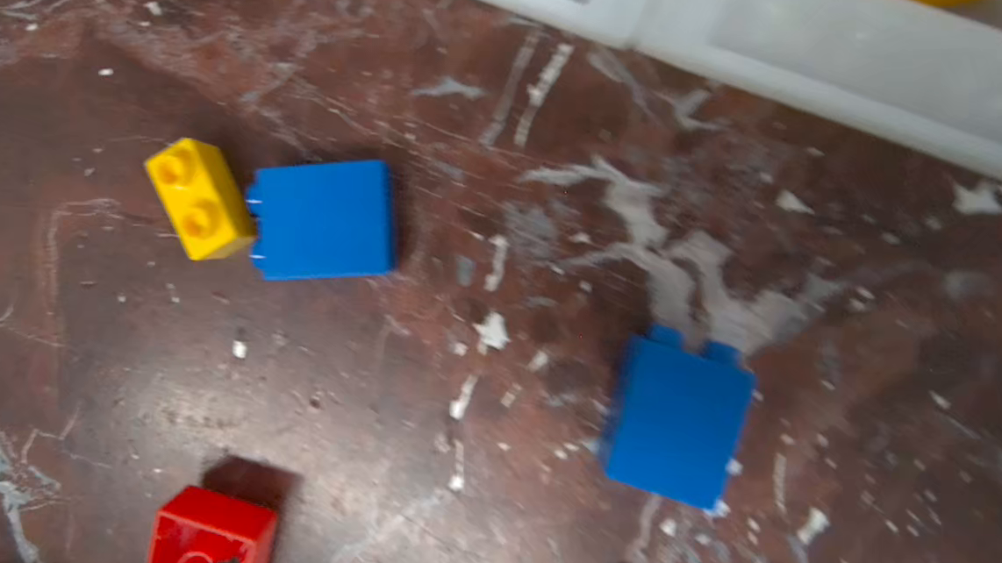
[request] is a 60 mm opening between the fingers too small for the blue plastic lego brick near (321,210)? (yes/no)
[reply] No.
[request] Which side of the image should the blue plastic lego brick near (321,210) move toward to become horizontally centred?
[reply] Right.
